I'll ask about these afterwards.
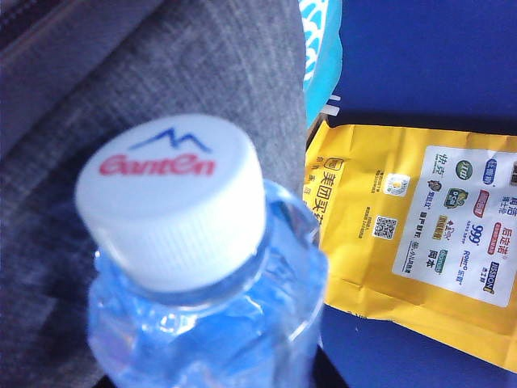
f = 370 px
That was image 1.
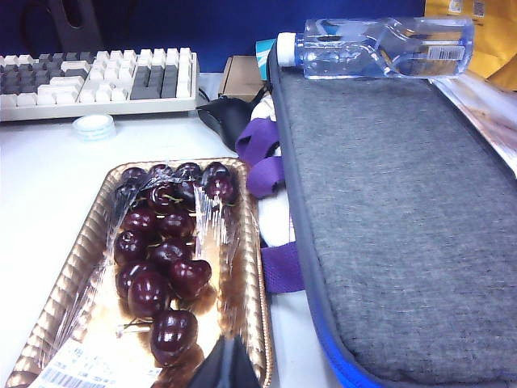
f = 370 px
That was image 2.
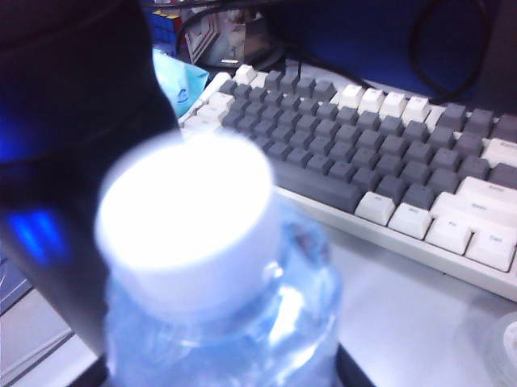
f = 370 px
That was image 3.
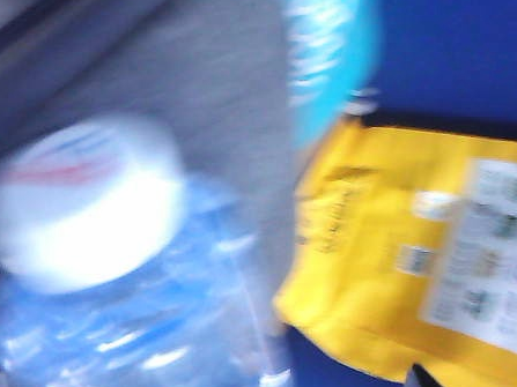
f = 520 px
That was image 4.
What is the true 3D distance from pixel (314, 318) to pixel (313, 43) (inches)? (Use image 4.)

8 inches

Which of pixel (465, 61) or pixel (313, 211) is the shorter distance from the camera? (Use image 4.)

Pixel (465, 61)

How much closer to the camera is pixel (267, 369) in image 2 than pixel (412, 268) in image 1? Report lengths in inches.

4 inches

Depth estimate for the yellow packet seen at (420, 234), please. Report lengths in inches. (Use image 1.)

12 inches

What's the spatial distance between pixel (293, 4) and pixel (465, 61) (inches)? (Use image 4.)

6 inches

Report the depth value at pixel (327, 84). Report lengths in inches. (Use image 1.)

12 inches

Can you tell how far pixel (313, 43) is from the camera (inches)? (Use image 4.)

10 inches

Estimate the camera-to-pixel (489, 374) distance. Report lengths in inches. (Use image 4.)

12 inches

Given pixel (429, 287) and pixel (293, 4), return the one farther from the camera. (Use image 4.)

Pixel (429, 287)

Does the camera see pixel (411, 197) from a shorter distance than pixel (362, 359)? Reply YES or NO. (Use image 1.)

YES

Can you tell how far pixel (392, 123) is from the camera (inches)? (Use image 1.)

13 inches

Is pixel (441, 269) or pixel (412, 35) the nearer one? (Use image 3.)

Pixel (441, 269)

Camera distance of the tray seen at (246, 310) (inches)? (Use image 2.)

9 inches

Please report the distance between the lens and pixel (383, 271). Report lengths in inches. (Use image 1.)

12 inches

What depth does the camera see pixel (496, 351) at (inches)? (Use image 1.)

11 inches

